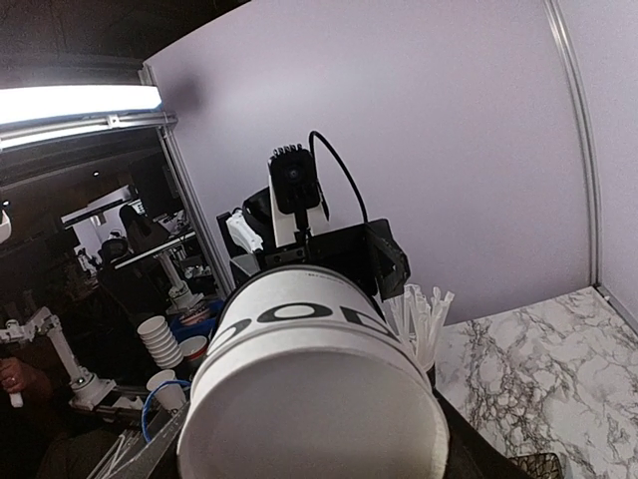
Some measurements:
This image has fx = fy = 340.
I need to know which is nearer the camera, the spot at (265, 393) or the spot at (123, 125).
spot at (265, 393)
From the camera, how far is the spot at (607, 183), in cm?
57.8
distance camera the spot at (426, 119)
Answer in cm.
71.9
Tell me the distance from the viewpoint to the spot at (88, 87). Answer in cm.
50.8
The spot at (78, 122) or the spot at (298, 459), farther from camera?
spot at (78, 122)
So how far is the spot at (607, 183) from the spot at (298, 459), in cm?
87.3
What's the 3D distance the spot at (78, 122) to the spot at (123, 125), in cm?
13.4
